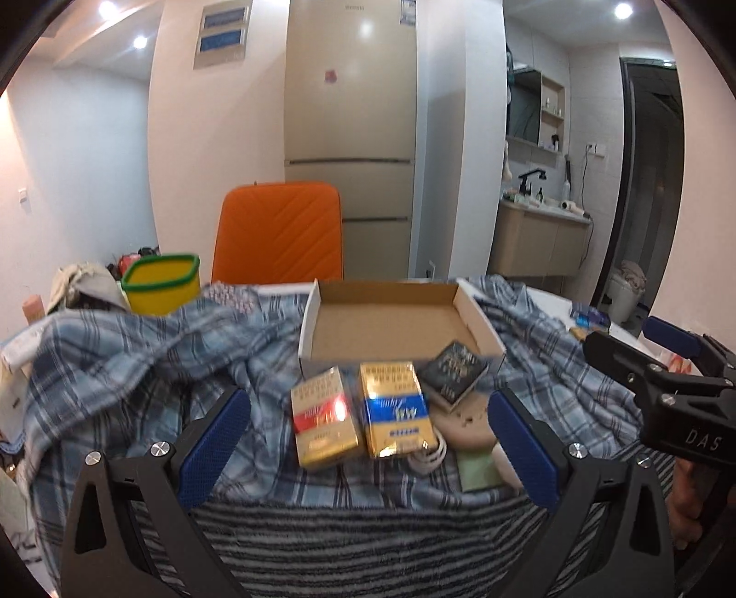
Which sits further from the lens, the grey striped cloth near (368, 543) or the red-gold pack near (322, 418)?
the red-gold pack
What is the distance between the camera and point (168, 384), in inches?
9.8 inches
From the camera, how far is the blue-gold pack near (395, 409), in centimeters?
22.2 centimeters
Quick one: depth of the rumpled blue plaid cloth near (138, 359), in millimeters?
163 millimeters
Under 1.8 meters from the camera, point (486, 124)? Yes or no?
yes
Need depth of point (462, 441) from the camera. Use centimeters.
21.8 centimeters
